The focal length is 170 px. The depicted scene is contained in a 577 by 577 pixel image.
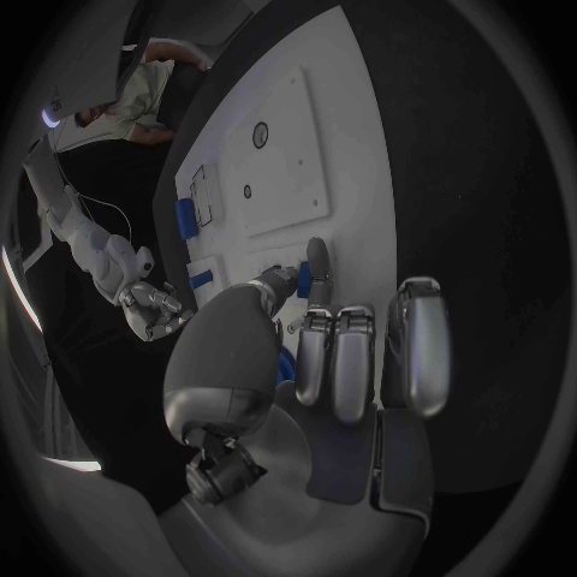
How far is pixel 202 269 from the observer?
0.270m

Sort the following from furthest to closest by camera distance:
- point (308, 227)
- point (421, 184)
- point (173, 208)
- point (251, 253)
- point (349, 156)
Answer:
point (173, 208)
point (251, 253)
point (308, 227)
point (349, 156)
point (421, 184)

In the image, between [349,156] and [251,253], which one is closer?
[349,156]

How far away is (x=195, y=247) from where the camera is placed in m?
0.292

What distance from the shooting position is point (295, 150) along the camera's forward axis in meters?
0.120

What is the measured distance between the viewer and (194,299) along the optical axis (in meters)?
0.393

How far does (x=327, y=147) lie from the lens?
0.112m

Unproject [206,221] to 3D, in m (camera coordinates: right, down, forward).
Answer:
(-0.120, -0.076, 0.207)

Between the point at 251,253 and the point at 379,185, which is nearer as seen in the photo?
the point at 379,185

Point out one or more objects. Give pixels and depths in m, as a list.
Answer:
- small blue peg (304, 278): 0.136 m

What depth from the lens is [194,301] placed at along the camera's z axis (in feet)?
1.298

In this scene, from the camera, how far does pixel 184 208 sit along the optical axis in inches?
9.35

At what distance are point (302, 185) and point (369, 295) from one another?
0.092m

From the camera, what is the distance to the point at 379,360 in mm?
136

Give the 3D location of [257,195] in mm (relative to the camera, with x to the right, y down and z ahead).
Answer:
(-34, -77, 157)

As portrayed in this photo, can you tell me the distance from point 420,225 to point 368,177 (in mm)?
47

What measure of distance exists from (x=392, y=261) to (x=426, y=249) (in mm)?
28

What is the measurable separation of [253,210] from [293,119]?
8.5 cm
